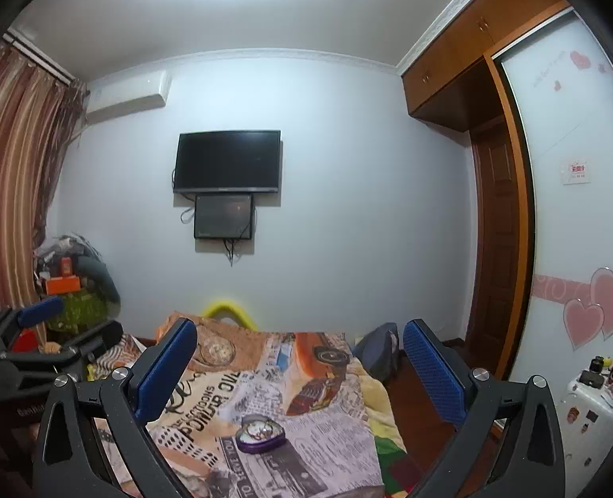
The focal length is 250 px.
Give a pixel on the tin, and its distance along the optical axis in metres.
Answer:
(261, 434), 0.383 metres

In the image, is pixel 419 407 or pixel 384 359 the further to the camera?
pixel 384 359

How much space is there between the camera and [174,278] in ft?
5.014

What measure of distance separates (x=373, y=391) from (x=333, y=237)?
1.155 m

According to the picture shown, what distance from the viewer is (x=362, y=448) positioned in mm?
360

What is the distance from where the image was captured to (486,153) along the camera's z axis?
156.5 centimetres

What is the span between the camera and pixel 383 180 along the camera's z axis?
170.4cm

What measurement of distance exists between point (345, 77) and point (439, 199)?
125.7cm

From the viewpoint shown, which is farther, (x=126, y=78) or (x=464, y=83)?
(x=126, y=78)

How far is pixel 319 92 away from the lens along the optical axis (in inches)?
63.44

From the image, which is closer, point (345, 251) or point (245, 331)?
point (245, 331)

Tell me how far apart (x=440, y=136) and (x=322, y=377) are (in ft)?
6.881

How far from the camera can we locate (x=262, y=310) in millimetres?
1625

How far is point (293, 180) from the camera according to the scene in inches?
63.60

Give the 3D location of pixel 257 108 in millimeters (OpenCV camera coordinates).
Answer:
(-351, -1023, 1555)

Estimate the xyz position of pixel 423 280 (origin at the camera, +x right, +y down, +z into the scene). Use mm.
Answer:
(931, 246, 1793)

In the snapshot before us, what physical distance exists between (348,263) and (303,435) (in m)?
1.350

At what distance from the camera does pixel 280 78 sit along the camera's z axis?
5.135 ft
